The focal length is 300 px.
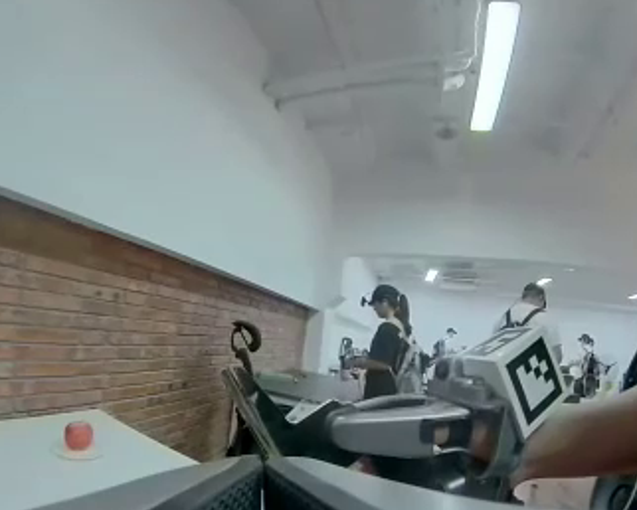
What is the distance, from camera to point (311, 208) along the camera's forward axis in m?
2.99

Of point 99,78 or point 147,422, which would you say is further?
point 147,422

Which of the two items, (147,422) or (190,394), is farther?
(190,394)

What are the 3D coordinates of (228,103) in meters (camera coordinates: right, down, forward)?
(-0.490, -0.900, 1.646)

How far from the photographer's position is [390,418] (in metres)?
0.19

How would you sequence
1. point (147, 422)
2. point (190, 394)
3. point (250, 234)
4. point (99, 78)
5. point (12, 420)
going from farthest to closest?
point (250, 234)
point (190, 394)
point (147, 422)
point (99, 78)
point (12, 420)

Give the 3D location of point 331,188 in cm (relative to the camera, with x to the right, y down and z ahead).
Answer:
(16.2, -79.6, 365.8)

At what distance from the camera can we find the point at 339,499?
0.221ft

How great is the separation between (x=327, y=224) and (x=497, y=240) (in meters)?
1.87

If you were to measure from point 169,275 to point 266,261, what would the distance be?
2.676ft

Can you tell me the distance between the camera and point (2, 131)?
533mm

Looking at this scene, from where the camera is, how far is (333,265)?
11.306ft

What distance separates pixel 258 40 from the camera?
201.1cm

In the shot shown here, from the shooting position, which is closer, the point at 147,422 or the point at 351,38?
the point at 147,422

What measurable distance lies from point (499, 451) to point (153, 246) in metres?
1.26

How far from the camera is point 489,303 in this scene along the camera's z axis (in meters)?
4.13

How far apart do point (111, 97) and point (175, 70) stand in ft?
1.42

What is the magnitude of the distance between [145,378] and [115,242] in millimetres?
641

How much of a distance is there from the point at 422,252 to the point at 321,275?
3.688 feet

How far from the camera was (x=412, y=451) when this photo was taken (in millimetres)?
180

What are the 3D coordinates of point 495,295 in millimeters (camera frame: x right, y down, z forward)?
(2559, 504, 4127)

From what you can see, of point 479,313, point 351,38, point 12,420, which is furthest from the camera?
point 479,313

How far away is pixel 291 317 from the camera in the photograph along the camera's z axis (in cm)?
292.0
